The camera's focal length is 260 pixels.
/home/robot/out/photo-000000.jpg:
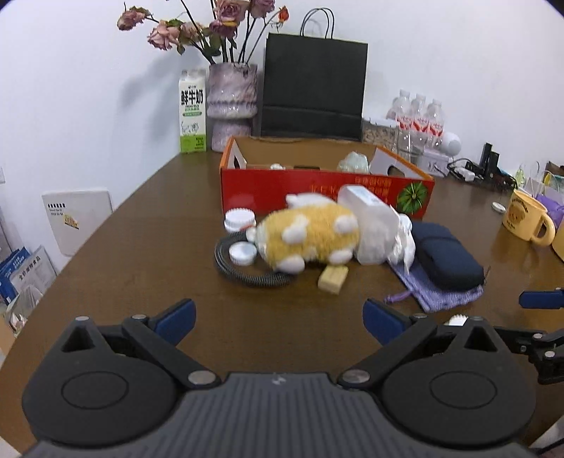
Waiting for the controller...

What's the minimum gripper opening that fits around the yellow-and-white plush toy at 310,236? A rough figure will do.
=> 9 centimetres
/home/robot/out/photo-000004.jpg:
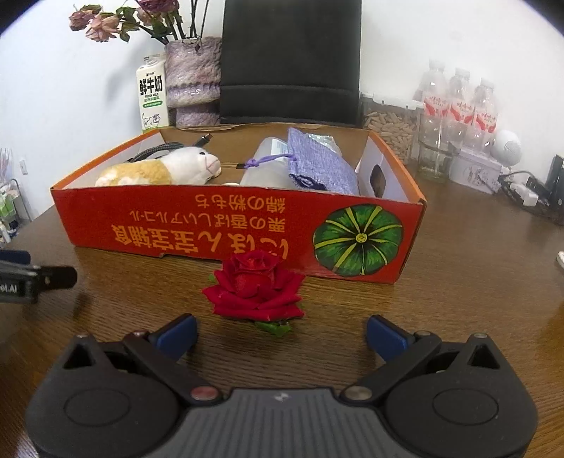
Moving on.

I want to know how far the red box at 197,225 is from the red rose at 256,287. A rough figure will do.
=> 7 centimetres
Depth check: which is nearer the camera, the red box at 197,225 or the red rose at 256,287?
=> the red rose
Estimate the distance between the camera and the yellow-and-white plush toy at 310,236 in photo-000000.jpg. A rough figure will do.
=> 24 centimetres
